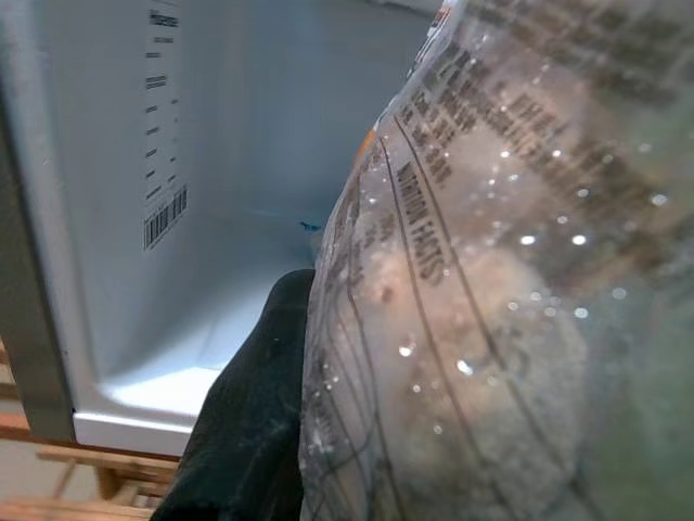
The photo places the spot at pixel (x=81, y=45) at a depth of 15cm.
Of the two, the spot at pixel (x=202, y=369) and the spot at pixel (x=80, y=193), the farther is the spot at pixel (x=202, y=369).
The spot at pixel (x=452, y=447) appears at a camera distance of 6cm.
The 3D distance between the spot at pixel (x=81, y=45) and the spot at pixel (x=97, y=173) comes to 5cm.
